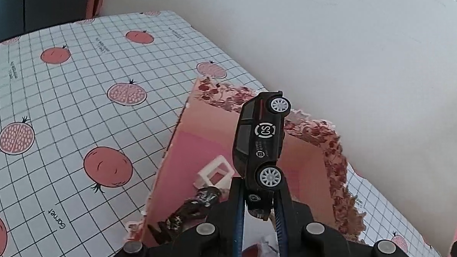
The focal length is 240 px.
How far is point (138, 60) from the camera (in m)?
0.43
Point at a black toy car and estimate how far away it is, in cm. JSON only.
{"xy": [260, 134], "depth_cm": 11.2}
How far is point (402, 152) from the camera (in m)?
0.47
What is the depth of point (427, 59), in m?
0.38
